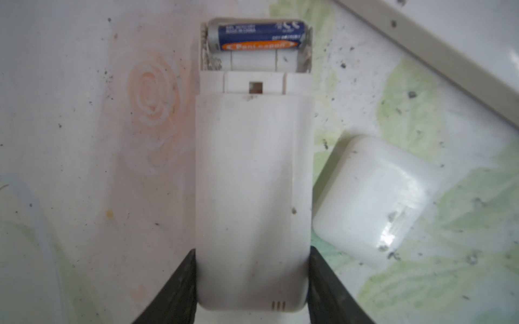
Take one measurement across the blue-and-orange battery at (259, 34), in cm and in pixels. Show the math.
Actual size ≈ 4.4 cm
Endpoints: (207, 34), (306, 34)
Size in pixels = 306 - 207 = 99 px
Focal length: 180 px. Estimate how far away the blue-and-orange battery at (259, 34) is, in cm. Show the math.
Distance = focal length * actual size / size in pixels = 180 * 4.4 / 99 = 8.0 cm
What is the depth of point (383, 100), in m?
0.087
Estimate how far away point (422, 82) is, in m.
0.083
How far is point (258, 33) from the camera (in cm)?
8.1
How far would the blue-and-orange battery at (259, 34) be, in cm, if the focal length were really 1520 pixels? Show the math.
Distance = focal length * actual size / size in pixels = 1520 * 4.4 / 99 = 67.6 cm
